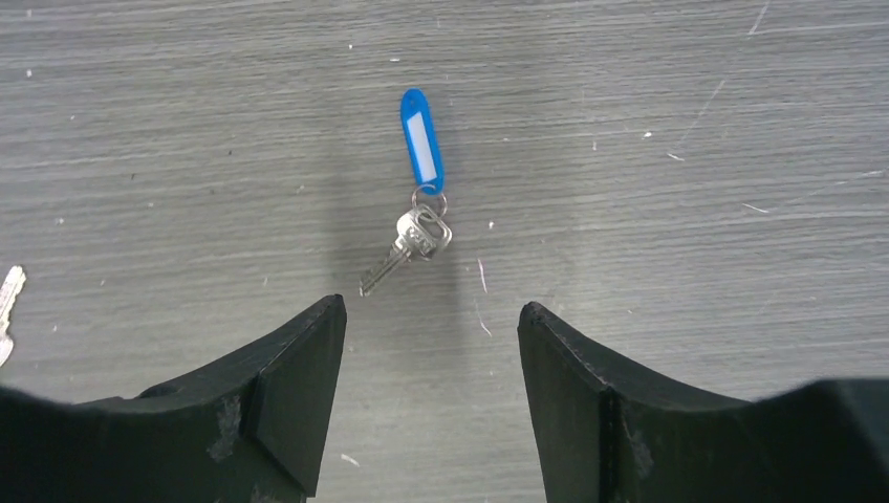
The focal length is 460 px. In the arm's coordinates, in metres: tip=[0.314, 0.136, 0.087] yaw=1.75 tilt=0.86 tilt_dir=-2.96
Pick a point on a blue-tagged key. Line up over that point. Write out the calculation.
Blue-tagged key: pixel (420, 138)
Where the gripper would land: (433, 291)
Error right in the picture ≈ -0.006 m
Error up in the picture ≈ 0.072 m
Picture right, in the arm's axes = (cos(yaw), sin(yaw)) = (cos(1.75), sin(1.75)) = (-0.178, 0.984)
Picture up, in the arm's axes = (-sin(yaw), cos(yaw)) = (-0.984, -0.178)
Move = error right * picture right + error up * picture up = -0.006 * (-0.178, 0.984) + 0.072 * (-0.984, -0.178) = (-0.070, -0.019) m
New position = tip + move = (0.314, 0.136) + (-0.070, -0.019) = (0.244, 0.117) m
Distance to move = sqrt((-0.070)^2 + (-0.019)^2) = 0.073 m
Already lined up (within 0.02 m)? 0.073 >= 0.02, so no
